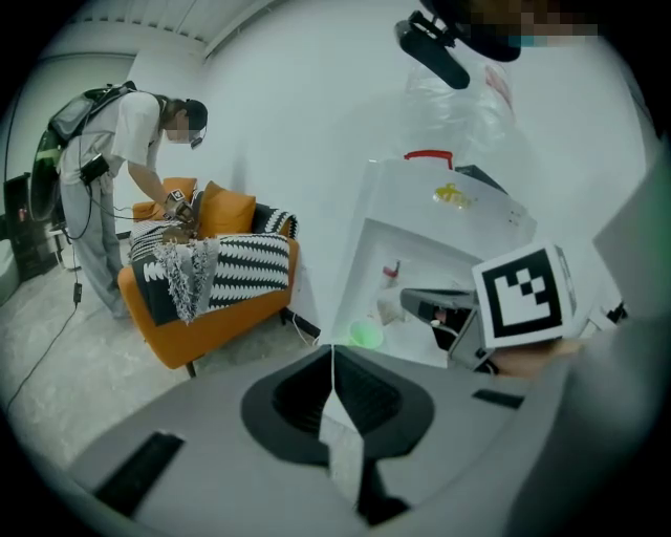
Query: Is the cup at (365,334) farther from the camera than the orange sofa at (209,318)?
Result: No.
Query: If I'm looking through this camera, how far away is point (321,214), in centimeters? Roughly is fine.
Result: Approximately 66 cm.
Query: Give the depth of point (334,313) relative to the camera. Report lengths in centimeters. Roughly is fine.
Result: Approximately 33 cm.
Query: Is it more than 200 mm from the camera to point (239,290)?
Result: Yes.
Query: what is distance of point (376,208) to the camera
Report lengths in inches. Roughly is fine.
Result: Approximately 9 in.
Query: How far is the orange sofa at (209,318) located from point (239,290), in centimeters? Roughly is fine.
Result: Approximately 15 cm.
